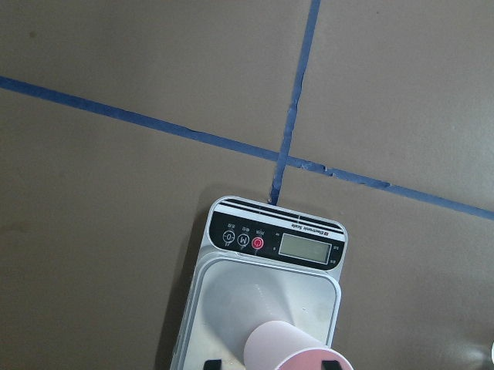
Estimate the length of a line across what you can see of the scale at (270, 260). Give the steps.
True span: about 14.7 cm
Edge pixels: (192, 280), (336, 316)
Apparent span = sqrt((336 - 192)^2 + (316 - 280)^2) = 148 px
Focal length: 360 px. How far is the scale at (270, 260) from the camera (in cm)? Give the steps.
Depth = focal length * true span / apparent span = 360 * 14.7 / 148 = 35.8 cm
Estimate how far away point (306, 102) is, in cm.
37.9
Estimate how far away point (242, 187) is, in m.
0.363
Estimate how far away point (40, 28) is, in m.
0.313
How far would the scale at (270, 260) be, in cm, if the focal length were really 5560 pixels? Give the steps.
Depth = focal length * true span / apparent span = 5560 * 14.7 / 148 = 552.2 cm
